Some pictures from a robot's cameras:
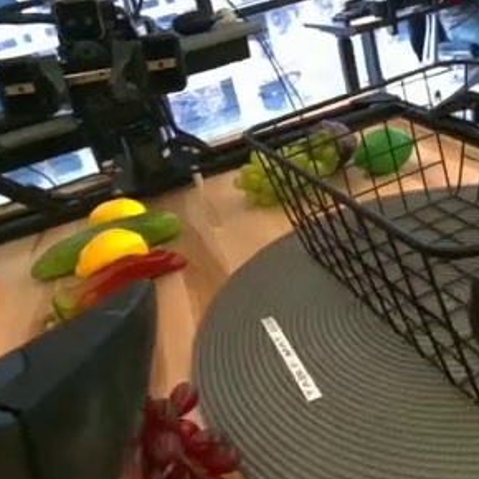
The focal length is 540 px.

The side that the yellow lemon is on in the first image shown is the left.
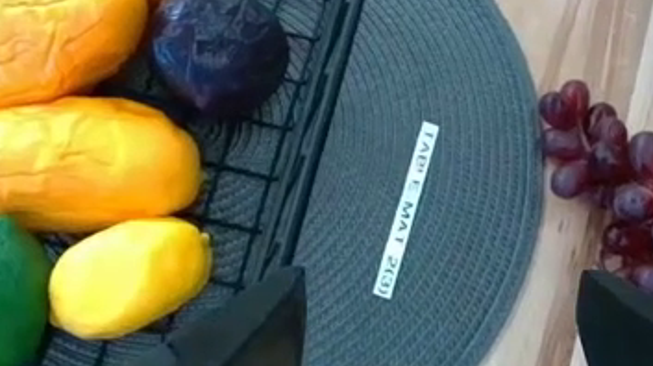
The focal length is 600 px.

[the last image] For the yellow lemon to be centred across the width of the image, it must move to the right.
